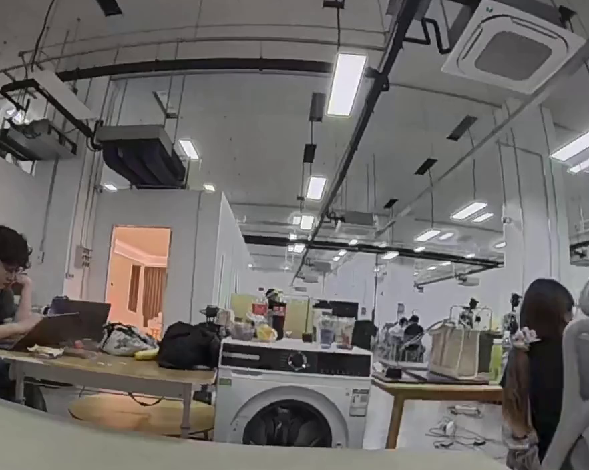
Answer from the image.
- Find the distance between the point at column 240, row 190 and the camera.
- approx. 8.78 metres
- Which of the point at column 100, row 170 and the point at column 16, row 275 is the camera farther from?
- the point at column 100, row 170
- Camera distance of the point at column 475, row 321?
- approx. 6.11 metres
